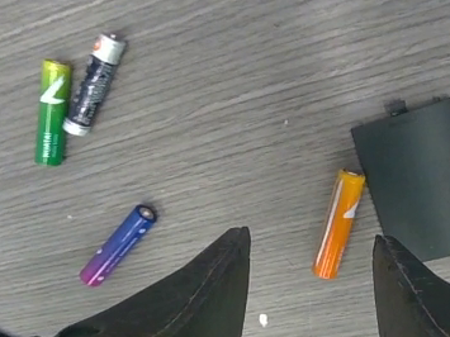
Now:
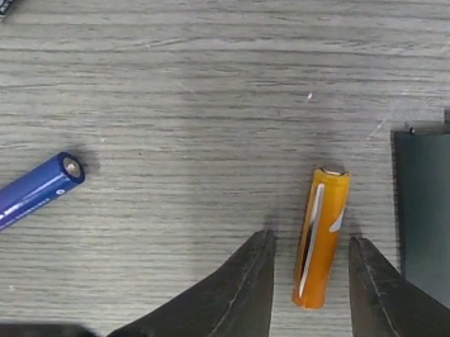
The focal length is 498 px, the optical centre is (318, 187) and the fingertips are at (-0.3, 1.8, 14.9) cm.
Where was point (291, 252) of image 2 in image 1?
[306, 240]
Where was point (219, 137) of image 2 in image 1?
[234, 168]
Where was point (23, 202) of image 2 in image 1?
[122, 244]
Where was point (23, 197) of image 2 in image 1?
[121, 240]
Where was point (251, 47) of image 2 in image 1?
[238, 101]
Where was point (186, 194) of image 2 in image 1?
[224, 215]
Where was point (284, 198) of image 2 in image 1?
[291, 200]
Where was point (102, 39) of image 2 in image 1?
[147, 125]
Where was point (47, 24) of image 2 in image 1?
[114, 125]
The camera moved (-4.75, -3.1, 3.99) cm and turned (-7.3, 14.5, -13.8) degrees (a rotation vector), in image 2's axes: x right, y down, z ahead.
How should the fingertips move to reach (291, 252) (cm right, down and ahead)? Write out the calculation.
Same point in image 1: (306, 240)
Lens distortion: small
Without the rotation = (306, 240) rotated by (7.3, -14.5, 13.8) degrees = (173, 157)
Shift in x = 173 - 291 = -118 px
Pixels from centre = 173 - 318 = -145 px
Depth = (focal length × move right - pixels from centre × move ahead) / shift = (498 × (-4.75) - (-145) × 3.99) / (-118) = (-2365.5 - (-578.55)) / (-118) = -1786.95 / (-118) = 15.1 cm
Right of the camera = (x - centre x) × depth / focal length = (291 - 318) × 15.1 / 498 = -0.8 cm
Down from the camera = (y - centre y) × depth / focal length = (252 - 187) × 15.1 / 498 = 2.0 cm
From the fingertips = (right, down, depth) - fingertips = (-0.8, 2.0, 15.1) - (-0.3, 1.8, 14.9) = (-0.5, 0.2, 0.2) cm
Between the fingers? yes
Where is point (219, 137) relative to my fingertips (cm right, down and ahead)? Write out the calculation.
Same point in image 1: (234, 168)
Lens distortion: small
Without the rotation = (234, 168) rotated by (7.3, -14.5, 13.8) degrees = (110, 62)
Shift in x = 110 - 219 = -109 px
Pixels from centre = 110 - 318 = -208 px
Depth = (focal length × move right - pixels from centre × move ahead) / shift = (498 × (-4.75) - (-208) × 3.99) / (-109) = (-2365.5 - (-829.92)) / (-109) = -1535.58 / (-109) = 14.1 cm
Right of the camera = (x - centre x) × depth / focal length = (219 - 318) × 14.1 / 498 = -2.8 cm
Down from the camera = (y - centre y) × depth / focal length = (137 - 187) × 14.1 / 498 = -1.4 cm
From the fingertips = (right, down, depth) - fingertips = (-2.8, -1.4, 14.1) - (-0.3, 1.8, 14.9) = (-2.5, -3.2, -0.8) cm
Between the fingers? no
